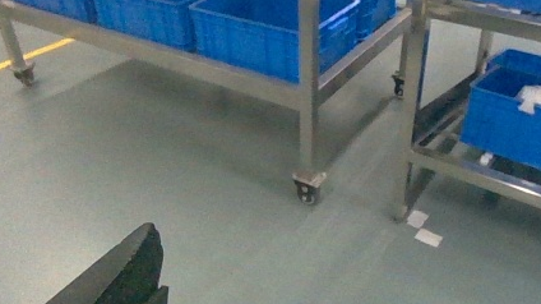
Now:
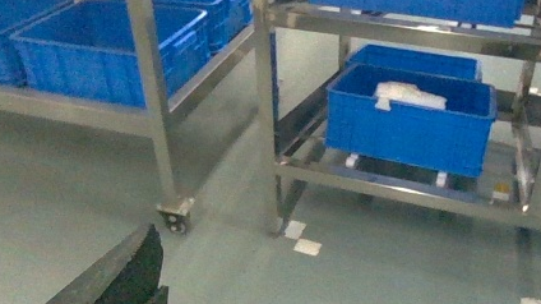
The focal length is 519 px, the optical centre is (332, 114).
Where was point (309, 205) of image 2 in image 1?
[433, 197]
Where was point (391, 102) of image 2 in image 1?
[535, 106]
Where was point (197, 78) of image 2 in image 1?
[343, 62]
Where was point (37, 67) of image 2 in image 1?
[207, 35]
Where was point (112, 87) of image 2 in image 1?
[270, 60]
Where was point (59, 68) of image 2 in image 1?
[226, 38]
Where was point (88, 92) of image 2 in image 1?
[247, 63]
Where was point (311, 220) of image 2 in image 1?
[435, 212]
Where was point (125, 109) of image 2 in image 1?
[279, 81]
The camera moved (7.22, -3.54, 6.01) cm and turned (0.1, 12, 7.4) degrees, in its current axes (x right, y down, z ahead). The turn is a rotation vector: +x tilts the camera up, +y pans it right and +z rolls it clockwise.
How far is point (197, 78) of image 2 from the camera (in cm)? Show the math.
Same point in image 1: (343, 62)
Lens distortion: small
With the camera's turn undone = (343, 62) rotated by (-0.1, -12, -7.4) degrees = (227, 68)
Shift in x = 227 - 197 = 30 px
Pixels from centre = 227 - 332 = -105 px
Depth = (focal length · move right - pixels from centre · move ahead) / shift = (519 · 7.22 - (-105) · 6.01) / 30 = (3747.18 - (-631.05)) / 30 = 4378.23 / 30 = 145.9 cm
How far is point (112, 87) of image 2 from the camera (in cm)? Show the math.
Same point in image 1: (270, 60)
Lens distortion: small
With the camera's turn undone = (270, 60) rotated by (-0.1, -12, -7.4) degrees = (149, 74)
Shift in x = 149 - 112 = 37 px
Pixels from centre = 149 - 332 = -183 px
Depth = (focal length · move right - pixels from centre · move ahead) / shift = (519 · 7.22 - (-183) · 6.01) / 37 = (3747.18 - (-1099.83)) / 37 = 4847.01 / 37 = 131.0 cm
